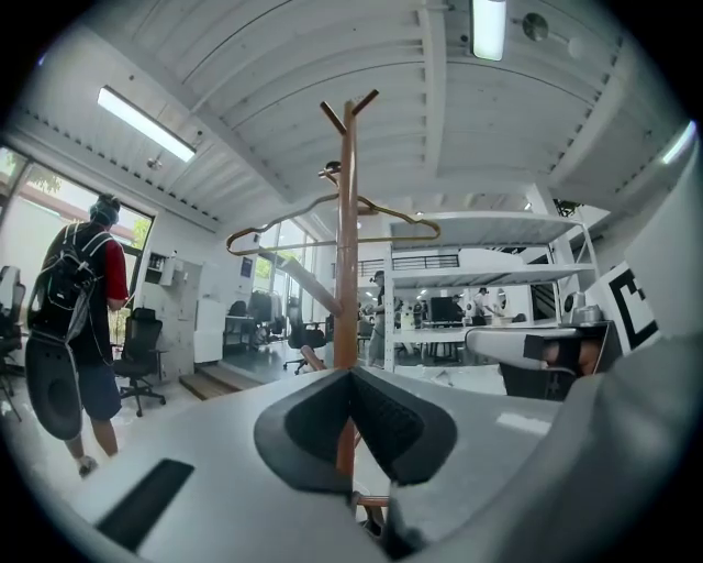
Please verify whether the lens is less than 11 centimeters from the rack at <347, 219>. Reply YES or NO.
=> NO
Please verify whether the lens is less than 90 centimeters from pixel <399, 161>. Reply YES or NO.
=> NO
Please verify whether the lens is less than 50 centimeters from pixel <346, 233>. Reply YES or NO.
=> YES
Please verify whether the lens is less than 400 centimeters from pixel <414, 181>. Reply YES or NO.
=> YES
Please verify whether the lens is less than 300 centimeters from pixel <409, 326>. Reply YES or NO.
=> YES
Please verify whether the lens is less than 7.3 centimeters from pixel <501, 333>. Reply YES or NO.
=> NO
